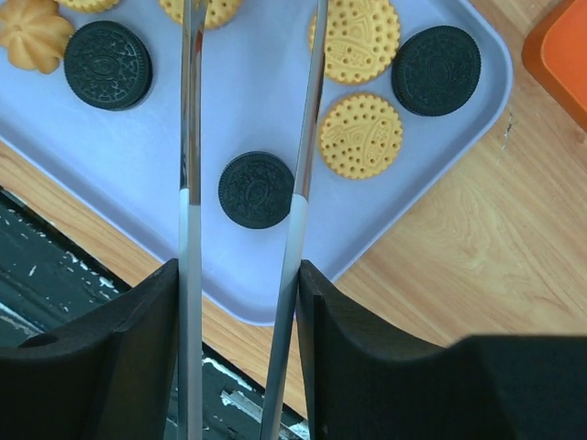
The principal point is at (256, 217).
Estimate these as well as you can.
> where's the golden cookie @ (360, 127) relative to the fingertips? xyz in millimetres, axes x forward, y left, z up
[71, -64, 70]
